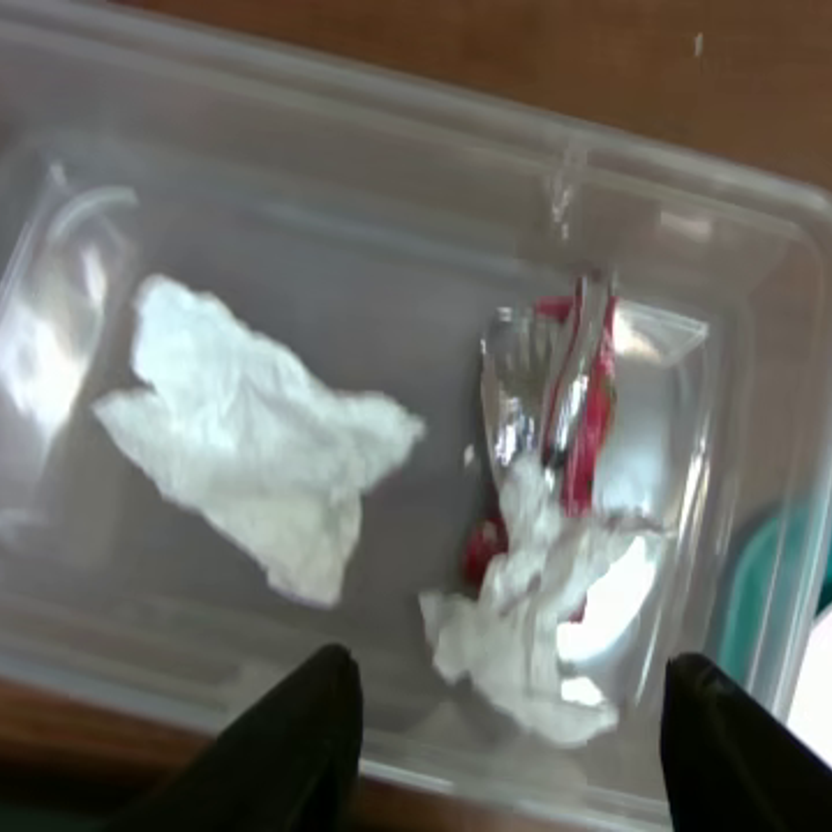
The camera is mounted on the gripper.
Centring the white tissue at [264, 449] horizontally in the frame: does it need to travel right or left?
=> right
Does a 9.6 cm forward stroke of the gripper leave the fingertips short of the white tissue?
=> yes
